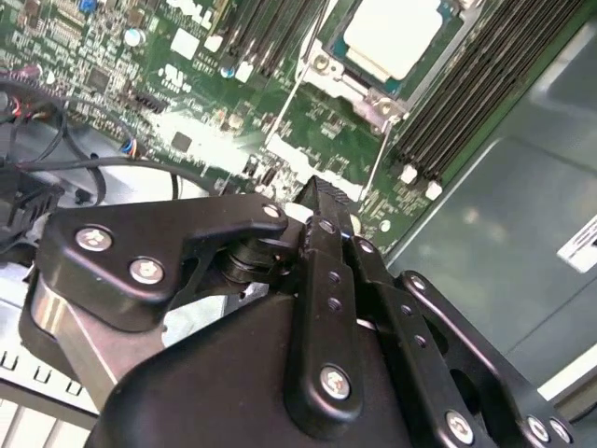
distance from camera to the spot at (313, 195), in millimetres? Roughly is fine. 158 mm
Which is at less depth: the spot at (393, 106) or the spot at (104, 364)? the spot at (104, 364)
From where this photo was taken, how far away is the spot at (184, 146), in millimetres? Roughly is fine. 239 mm
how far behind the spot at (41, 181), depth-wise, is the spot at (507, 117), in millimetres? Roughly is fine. 30 mm
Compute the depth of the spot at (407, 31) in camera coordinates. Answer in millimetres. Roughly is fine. 204 mm
